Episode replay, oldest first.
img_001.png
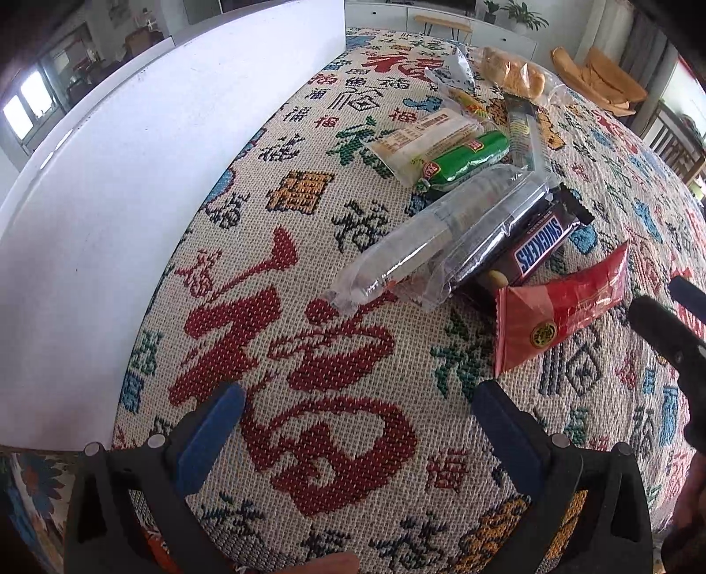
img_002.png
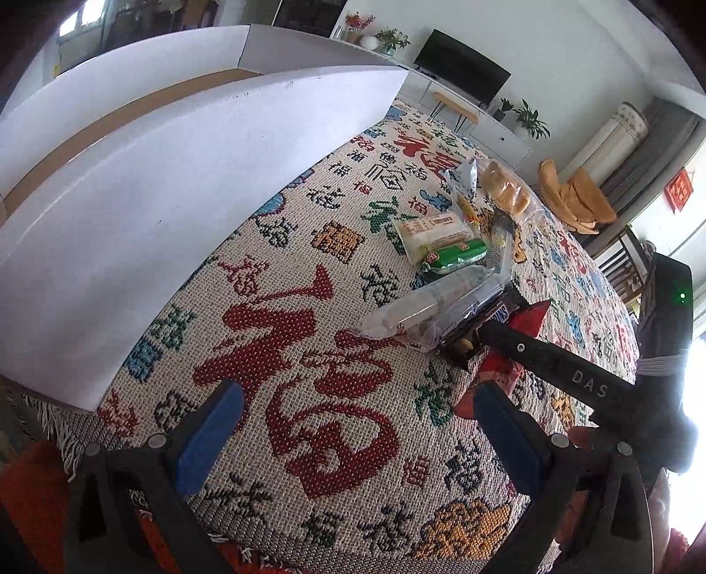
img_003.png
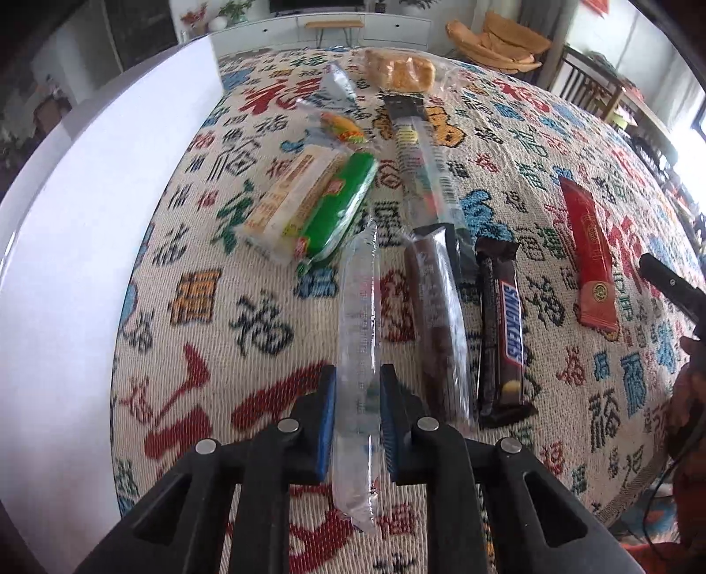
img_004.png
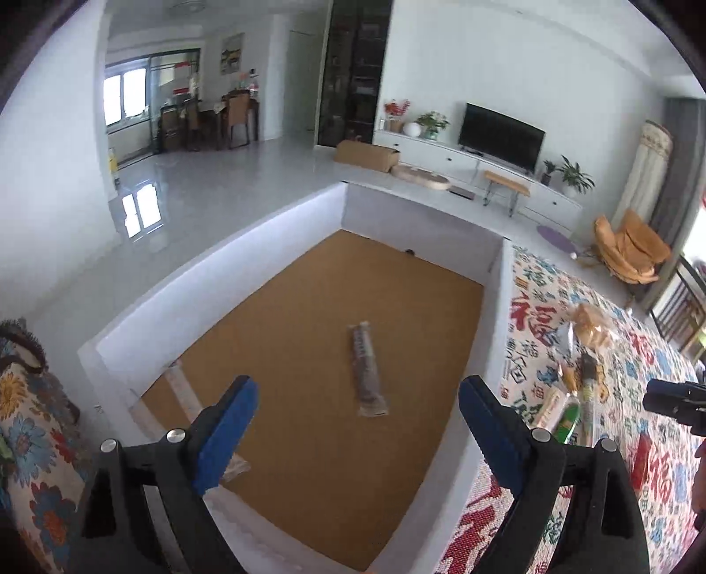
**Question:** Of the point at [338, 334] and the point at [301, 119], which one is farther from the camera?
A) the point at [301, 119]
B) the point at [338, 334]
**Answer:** A

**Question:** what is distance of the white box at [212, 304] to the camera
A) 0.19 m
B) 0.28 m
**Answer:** B

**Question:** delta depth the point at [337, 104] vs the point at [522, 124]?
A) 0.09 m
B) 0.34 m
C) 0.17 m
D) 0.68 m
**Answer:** D

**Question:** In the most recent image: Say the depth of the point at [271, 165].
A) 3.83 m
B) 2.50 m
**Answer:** B

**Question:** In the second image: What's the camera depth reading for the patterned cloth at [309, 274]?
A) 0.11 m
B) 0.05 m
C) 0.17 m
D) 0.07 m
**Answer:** C

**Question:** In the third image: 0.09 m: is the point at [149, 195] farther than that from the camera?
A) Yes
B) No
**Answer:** A

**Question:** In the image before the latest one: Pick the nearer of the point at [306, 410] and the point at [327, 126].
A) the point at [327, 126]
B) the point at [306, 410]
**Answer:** B

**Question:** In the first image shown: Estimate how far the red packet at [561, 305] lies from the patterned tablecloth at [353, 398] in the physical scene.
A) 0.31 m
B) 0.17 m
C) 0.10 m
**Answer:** C

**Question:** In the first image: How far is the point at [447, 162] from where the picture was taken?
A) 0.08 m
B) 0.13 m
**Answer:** B

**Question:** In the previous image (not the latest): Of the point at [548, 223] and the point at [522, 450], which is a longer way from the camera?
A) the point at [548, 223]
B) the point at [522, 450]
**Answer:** A

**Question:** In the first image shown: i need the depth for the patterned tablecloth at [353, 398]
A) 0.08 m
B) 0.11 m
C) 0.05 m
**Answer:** B

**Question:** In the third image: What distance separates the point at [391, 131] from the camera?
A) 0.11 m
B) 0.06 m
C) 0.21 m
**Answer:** C

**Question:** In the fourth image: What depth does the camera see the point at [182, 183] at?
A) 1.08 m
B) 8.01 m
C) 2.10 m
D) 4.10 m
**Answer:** C

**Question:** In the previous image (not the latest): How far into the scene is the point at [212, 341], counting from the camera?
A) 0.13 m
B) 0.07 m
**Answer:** A

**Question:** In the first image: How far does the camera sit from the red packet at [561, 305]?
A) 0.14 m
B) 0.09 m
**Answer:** B

